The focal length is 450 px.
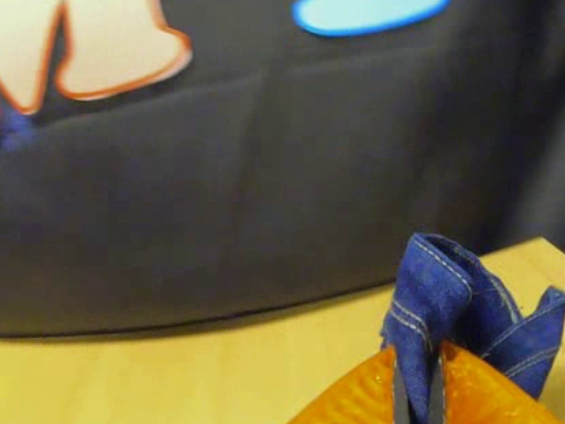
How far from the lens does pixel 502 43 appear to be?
0.452m

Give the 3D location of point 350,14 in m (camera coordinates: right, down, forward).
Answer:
(0.065, -0.247, 0.435)

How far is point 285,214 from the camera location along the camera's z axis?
0.503 meters

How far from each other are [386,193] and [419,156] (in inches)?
2.46

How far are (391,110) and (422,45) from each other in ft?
0.308

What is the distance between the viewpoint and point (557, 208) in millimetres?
549

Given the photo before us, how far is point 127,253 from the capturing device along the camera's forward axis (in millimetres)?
514

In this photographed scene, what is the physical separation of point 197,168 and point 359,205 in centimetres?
19.0

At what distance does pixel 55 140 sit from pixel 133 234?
0.159 m

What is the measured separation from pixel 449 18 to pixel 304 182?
27.8cm

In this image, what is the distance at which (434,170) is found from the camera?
49.2 cm

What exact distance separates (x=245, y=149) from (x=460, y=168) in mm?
259

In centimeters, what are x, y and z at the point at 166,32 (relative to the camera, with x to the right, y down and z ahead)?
(-14.3, -21.5, 44.2)

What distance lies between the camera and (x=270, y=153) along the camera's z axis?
0.484 metres

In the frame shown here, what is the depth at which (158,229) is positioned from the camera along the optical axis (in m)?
0.506

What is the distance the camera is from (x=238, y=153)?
48.4 centimetres

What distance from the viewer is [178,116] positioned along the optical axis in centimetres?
47.4

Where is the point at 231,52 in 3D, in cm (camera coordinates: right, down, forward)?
(-6.5, -19.5, 45.7)
